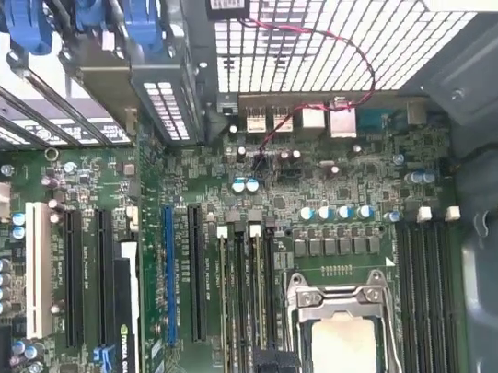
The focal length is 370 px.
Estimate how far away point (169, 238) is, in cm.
24.6
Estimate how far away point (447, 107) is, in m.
0.211
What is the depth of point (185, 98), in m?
0.177
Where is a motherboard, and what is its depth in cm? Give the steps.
Position in the image: (249, 250)
Opposite edges: (0, 289), (455, 259)
Size in pixels = √((455 − 0)² + (289 − 259)²) = 456 px
True size ≈ 30.8 cm
Depth = focal length × true size / size in pixels = 370 × 30.8 / 456 = 25.0 cm
